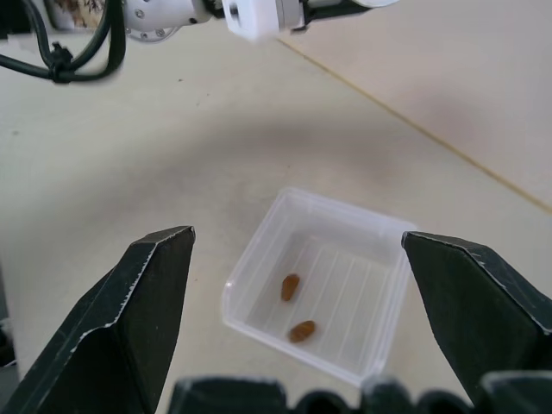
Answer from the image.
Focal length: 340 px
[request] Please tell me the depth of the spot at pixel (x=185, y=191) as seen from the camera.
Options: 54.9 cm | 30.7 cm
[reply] 30.7 cm
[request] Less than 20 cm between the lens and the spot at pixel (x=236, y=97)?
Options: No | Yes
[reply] No
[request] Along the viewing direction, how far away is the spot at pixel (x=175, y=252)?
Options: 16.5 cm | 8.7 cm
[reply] 8.7 cm
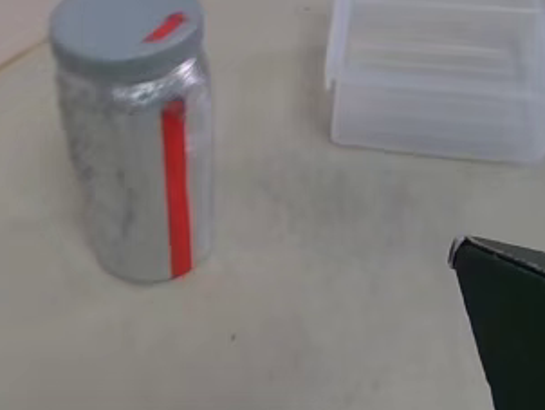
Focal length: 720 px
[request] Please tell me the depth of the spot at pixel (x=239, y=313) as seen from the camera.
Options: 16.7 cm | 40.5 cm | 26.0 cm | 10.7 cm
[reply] 26.0 cm
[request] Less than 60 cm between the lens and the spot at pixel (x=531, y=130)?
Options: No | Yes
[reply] Yes
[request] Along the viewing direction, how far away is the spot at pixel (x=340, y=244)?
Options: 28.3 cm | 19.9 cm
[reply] 28.3 cm
